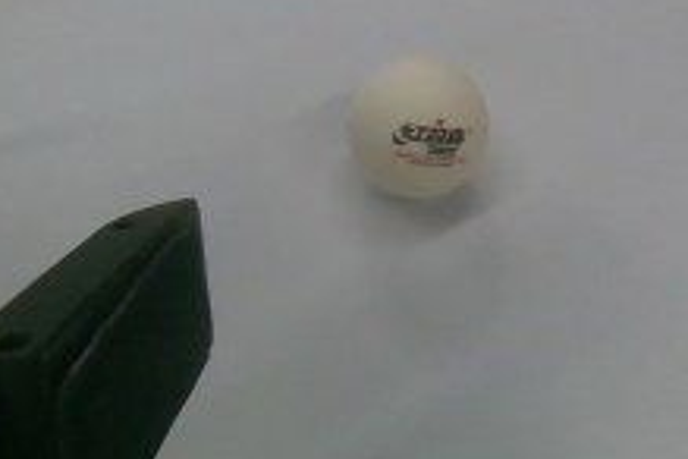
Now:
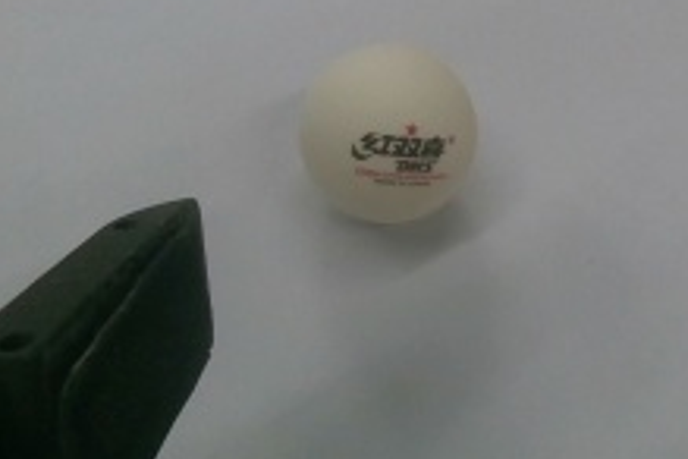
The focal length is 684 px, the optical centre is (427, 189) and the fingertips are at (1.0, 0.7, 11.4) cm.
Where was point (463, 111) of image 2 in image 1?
[478, 109]
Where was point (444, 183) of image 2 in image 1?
[463, 166]
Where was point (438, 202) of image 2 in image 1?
[458, 181]
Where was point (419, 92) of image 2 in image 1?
[444, 94]
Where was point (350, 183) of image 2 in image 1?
[389, 165]
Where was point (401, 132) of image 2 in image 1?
[431, 124]
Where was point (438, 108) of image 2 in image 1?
[459, 106]
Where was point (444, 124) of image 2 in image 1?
[464, 118]
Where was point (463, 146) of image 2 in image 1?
[478, 137]
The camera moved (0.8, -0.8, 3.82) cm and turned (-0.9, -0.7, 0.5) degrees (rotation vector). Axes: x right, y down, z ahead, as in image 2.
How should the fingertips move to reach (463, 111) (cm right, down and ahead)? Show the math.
In image 1: (478, 109)
Lens distortion: small
Without the rotation = (478, 109) rotated by (0.9, 0.7, -0.5) degrees = (486, 98)
Parallax in x = 486 - 463 = 23 px
Pixels from centre = 486 - 427 = 59 px
Depth = (focal length * move right - pixels from centre * move ahead) / parallax = (684 * 0.8 - 59 * 3.82) / 23 = (547.2 - 225.38) / 23 = 321.82 / 23 = 14.0 cm
Right of the camera = (x - centre x) * depth / focal length = (463 - 427) * 14.0 / 684 = 0.7 cm
Down from the camera = (y - centre y) * depth / focal length = (111 - 189) * 14.0 / 684 = -1.6 cm
From the fingertips = (right, down, depth) - fingertips = (0.7, -1.6, 14.0) - (1.0, 0.7, 11.4) = (-0.3, -2.3, 2.6) cm
Between the fingers? no
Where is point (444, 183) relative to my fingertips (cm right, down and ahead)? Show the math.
In image 1: (463, 166)
Lens distortion: small
Without the rotation = (463, 166) rotated by (0.9, 0.7, -0.5) degrees = (471, 155)
Parallax in y = 155 - 183 = -28 px
Pixels from centre = 155 - 189 = -34 px
Depth = (focal length * move down - pixels from centre * move ahead) / parallax = (684 * (-0.8) - (-34) * 3.82) / (-28) = (-547.2 - (-129.88)) / (-28) = -417.32 / (-28) = 14.9 cm
Right of the camera = (x - centre x) * depth / focal length = (444 - 427) * 14.9 / 684 = 0.4 cm
Down from the camera = (y - centre y) * depth / focal length = (183 - 189) * 14.9 / 684 = -0.1 cm
From the fingertips = (right, down, depth) - fingertips = (0.4, -0.1, 14.9) - (1.0, 0.7, 11.4) = (-0.6, -0.8, 3.5) cm
Between the fingers? no
